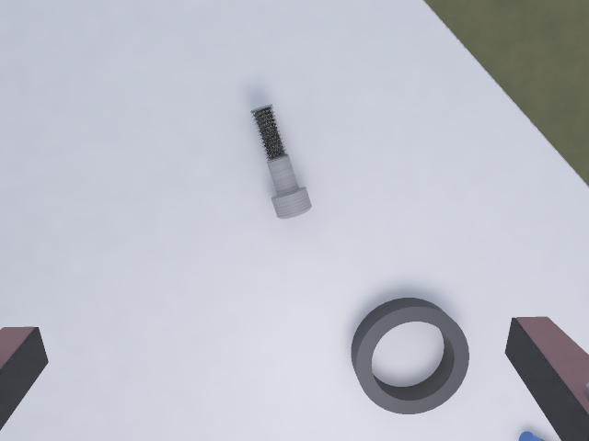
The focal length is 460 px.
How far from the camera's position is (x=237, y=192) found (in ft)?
1.312

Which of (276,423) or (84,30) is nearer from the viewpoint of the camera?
(84,30)

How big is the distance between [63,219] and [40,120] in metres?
0.083

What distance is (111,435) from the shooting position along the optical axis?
0.429 meters

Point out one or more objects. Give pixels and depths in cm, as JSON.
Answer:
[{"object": "bolt", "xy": [281, 168], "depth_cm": 37.4}]

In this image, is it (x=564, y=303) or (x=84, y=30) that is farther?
(x=564, y=303)

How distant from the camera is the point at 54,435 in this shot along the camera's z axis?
0.424 m

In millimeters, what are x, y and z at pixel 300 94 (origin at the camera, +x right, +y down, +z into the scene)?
(5, -107, 390)

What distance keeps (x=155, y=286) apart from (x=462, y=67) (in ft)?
1.077

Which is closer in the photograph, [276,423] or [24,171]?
[24,171]

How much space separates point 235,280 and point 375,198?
5.72 inches

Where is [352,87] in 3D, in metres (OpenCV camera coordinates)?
(0.050, -0.113, 0.392)

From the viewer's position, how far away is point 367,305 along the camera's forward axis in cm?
42.7

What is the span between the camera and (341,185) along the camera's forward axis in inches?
15.97

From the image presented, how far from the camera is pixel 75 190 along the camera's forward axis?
38.9 cm

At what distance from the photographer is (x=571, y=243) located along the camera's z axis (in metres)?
0.432

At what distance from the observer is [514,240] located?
0.427 meters

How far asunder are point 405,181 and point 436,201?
35 millimetres
